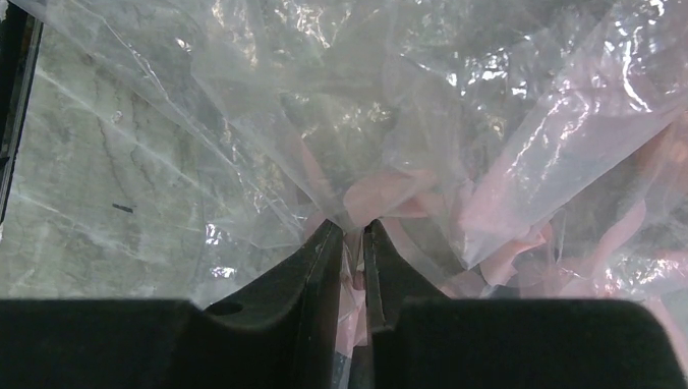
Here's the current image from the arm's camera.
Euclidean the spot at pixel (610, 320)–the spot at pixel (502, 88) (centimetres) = 14.0
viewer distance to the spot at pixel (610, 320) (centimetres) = 3.2
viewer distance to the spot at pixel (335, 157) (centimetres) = 16.2
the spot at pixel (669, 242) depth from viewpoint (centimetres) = 12.0
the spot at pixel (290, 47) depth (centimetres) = 14.8
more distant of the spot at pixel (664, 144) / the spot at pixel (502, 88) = spot at pixel (502, 88)
